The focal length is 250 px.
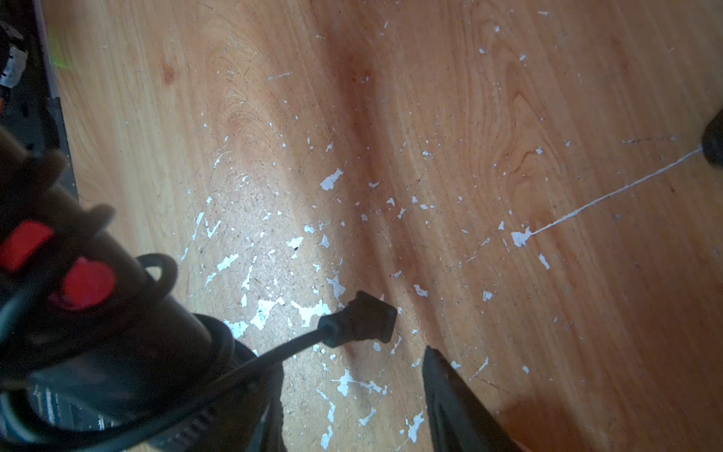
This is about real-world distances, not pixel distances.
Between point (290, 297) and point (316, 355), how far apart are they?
4.5cm

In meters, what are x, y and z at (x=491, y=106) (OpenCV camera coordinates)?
(0.100, -0.077, 0.183)

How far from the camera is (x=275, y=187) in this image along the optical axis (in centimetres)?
20.4

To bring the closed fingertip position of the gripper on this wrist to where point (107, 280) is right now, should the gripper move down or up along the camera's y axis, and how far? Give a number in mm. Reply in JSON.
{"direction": "up", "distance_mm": 36}

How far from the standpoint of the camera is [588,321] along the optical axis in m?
0.166

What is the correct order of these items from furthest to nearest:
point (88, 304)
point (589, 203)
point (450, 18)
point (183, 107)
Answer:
point (183, 107) > point (450, 18) > point (589, 203) > point (88, 304)

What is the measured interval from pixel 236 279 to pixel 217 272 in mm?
18

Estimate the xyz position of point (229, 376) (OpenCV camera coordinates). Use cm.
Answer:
(-3.8, 4.5, 7.8)

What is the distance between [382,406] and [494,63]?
9.69 inches

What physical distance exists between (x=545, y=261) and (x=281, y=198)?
0.196m

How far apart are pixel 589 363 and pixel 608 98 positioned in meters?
0.166

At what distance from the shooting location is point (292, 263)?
7.81 inches

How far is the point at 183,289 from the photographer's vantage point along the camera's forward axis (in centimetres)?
21.1

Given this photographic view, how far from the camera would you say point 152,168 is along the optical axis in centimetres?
22.3

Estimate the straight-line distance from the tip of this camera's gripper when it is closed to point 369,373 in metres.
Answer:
0.105

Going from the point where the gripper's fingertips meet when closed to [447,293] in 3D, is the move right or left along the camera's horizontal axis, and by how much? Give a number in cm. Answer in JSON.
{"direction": "right", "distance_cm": 6.6}

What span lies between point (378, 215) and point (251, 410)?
0.141 meters

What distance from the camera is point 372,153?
0.194m

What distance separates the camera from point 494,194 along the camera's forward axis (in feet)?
0.589

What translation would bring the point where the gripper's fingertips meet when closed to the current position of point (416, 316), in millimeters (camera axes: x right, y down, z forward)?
(44, 14, 87)

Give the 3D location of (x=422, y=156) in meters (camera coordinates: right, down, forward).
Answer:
(0.051, -0.045, 0.189)

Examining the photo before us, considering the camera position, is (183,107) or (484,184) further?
(183,107)

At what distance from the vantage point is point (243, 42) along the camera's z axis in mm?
217

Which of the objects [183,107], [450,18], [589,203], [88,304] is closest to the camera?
[88,304]

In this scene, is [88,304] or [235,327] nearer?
[88,304]

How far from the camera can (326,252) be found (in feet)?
0.639

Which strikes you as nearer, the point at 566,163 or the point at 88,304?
the point at 88,304
